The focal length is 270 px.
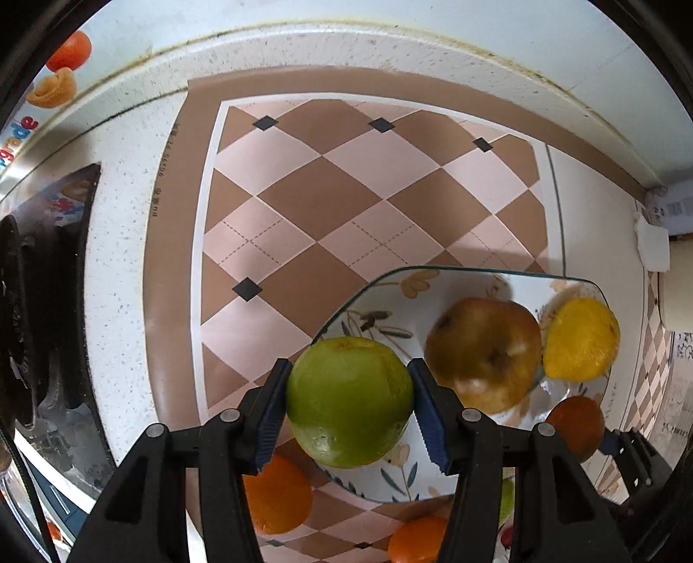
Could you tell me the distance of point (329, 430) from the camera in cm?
8.4

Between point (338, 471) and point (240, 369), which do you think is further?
point (240, 369)

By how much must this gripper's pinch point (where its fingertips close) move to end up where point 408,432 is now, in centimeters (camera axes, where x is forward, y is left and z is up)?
(3.0, -4.1, -6.0)

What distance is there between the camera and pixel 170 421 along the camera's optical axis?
15.6 cm

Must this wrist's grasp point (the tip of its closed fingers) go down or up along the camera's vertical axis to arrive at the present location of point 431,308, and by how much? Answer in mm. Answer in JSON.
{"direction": "up", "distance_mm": 26}

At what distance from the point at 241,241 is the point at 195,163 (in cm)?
7.5

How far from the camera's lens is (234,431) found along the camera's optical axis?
0.215ft

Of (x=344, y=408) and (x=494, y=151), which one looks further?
(x=494, y=151)

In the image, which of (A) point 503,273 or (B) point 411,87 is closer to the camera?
(A) point 503,273

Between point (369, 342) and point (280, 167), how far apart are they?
0.423ft

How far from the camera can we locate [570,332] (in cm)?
13.0

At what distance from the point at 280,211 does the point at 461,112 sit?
0.168m

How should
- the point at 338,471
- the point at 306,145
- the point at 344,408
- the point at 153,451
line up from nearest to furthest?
the point at 153,451
the point at 344,408
the point at 338,471
the point at 306,145

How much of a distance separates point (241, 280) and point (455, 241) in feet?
0.472

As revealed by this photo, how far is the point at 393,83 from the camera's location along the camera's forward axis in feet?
0.531

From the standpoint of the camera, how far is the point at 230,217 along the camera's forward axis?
0.157 m

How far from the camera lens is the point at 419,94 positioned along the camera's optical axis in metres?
0.164

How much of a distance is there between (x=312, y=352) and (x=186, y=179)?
15.8 centimetres

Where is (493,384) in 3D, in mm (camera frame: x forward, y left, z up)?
(104, -67, -42)

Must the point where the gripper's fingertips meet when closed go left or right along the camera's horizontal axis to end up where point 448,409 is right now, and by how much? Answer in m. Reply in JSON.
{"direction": "right", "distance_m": 0.033}

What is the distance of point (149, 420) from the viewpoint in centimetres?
15.5

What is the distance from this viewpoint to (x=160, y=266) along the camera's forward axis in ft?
0.505

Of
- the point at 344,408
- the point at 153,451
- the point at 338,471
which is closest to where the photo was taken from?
the point at 153,451

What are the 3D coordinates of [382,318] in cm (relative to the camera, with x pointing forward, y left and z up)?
(15.1, -2.0, -1.4)

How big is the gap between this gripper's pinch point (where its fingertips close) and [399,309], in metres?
0.045

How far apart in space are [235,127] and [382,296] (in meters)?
0.161

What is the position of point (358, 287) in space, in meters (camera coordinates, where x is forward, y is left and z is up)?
(0.164, -0.006, 0.004)
